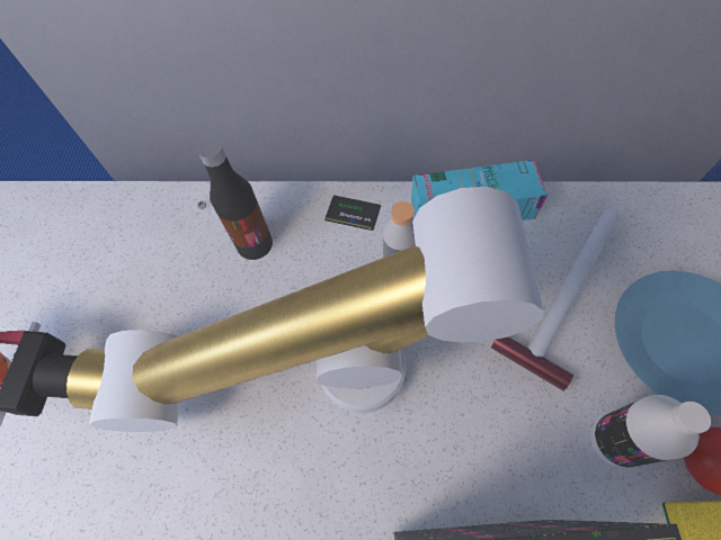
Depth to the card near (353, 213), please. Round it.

32 in

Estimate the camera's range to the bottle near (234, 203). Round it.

25 in

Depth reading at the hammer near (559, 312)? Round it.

27 in

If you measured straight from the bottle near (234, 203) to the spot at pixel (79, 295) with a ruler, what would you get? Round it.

13 in

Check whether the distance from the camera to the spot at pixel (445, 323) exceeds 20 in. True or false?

False

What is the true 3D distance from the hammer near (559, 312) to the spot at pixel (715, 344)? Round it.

9 in

